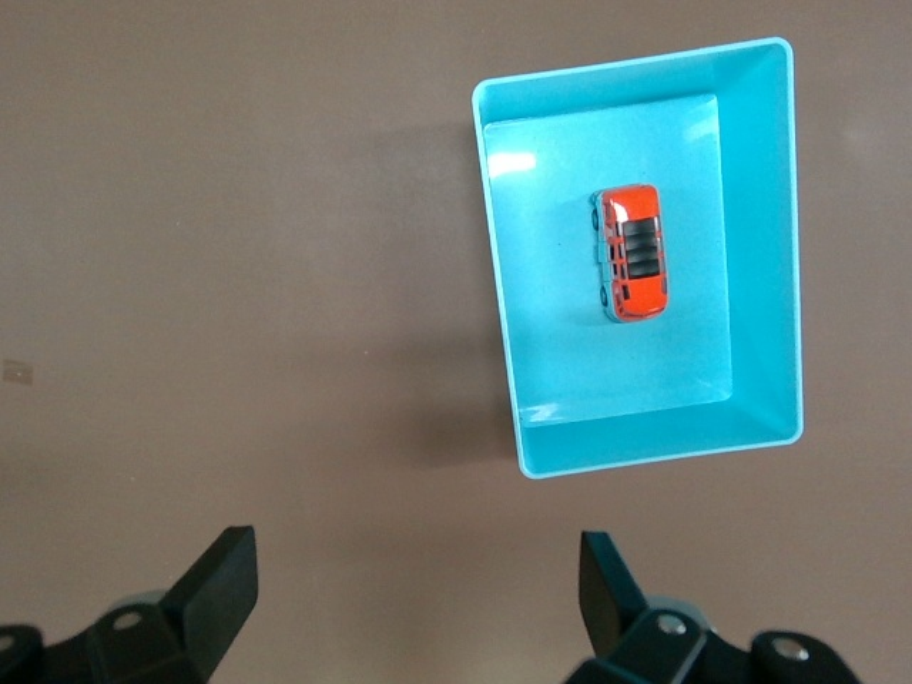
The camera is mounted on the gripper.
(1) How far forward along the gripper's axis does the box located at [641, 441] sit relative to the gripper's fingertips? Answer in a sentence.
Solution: Counting only the direction the gripper points, the box is ahead of the jaw tips by 33.5 cm.
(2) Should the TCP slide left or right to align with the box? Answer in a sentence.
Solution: Relative to my fingers, the box is on my right.
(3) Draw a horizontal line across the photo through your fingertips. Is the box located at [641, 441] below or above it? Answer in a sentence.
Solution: In the photo, the box located at [641, 441] is above the fingertips.
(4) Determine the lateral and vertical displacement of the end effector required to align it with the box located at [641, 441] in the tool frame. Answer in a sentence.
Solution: The in-plane displacement from the gripper axis to the box located at [641, 441] amounts to 18.2 cm to the right and 6.9 cm down.
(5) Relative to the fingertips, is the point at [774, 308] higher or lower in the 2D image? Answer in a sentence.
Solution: The point at [774, 308] is higher in the 2D image.
